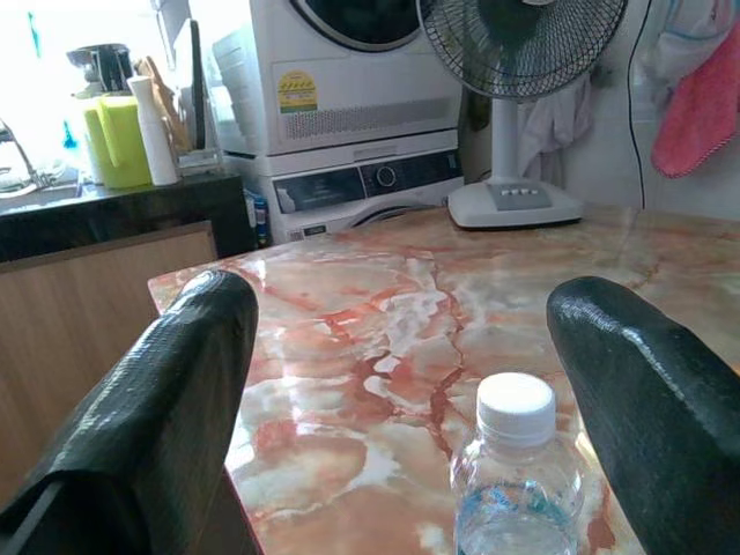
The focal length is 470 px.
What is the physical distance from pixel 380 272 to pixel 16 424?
36.67 inches

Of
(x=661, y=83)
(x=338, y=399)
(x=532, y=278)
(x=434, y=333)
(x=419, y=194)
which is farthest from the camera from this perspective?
(x=419, y=194)

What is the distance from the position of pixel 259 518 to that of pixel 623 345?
0.292 metres

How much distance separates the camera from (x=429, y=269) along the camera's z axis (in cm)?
69.0

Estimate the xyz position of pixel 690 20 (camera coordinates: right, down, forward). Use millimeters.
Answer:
(549, -451, 809)

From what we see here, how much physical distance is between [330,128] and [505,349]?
806 mm

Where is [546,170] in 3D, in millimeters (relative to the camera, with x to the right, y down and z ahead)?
(427, -271, 1164)

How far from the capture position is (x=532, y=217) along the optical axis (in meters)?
0.826

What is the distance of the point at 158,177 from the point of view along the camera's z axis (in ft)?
3.493

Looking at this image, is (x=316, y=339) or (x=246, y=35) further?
(x=246, y=35)

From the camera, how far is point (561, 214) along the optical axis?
827 millimetres

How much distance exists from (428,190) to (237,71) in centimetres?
55.2

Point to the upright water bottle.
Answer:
(516,482)

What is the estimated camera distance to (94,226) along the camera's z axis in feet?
3.267

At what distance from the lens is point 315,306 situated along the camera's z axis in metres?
0.607

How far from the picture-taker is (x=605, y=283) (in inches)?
3.82

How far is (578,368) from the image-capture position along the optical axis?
9.0cm

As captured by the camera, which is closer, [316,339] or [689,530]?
[689,530]
